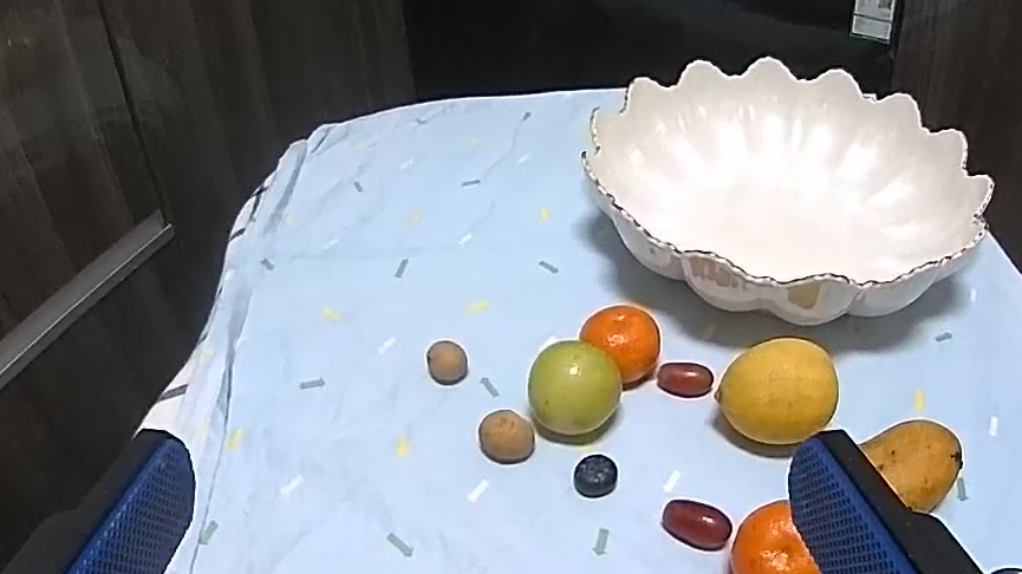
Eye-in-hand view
(1) If the lemon at pixel (779,393) were slid sideways to the nearer side edge of the photo, which edge would it reach, right or left?
Solution: Right.
(2) To make the lemon at pixel (779,393) bump the green fruit at pixel (574,383) by a sideways shove, should the shove go leftward or rightward, as the camera sees it?
Solution: Leftward.
(3) If you cut the picture in two and binned the half with the part of the white scalloped bowl at pixel (772,190), which half, left or right, did you bin?
Solution: Right.
